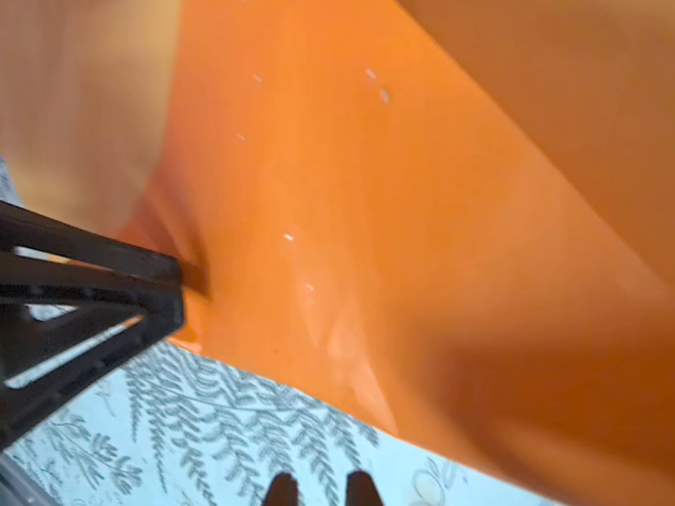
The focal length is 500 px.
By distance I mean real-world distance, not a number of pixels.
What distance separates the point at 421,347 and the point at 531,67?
0.068 metres

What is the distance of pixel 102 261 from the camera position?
168 mm

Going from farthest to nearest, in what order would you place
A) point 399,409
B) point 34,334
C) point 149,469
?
point 149,469
point 34,334
point 399,409

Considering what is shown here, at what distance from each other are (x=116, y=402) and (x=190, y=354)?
72 mm

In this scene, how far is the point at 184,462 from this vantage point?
0.225m

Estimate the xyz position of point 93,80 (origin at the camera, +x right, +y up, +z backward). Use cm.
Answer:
(-11.3, 7.5, -22.3)

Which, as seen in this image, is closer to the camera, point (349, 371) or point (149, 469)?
point (349, 371)

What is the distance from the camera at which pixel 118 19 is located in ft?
0.671

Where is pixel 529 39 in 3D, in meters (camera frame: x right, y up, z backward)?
(0.043, 0.045, -0.111)

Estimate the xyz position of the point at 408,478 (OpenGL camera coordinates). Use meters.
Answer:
(0.021, -0.063, -0.156)

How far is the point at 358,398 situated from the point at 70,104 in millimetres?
197

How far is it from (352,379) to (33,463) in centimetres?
28.6

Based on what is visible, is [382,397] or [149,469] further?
[149,469]

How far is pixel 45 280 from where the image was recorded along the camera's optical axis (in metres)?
0.152

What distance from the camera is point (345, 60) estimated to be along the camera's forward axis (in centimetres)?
12.1

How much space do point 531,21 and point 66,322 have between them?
162mm

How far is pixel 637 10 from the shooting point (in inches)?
3.95

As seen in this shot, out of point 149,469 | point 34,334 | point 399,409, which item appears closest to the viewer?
point 399,409

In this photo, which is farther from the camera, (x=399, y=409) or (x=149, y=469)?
(x=149, y=469)

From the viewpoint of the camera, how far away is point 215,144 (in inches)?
6.41

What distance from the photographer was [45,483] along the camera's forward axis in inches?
12.66

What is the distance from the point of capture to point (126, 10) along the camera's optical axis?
20.0 cm

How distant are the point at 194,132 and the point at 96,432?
0.593 feet
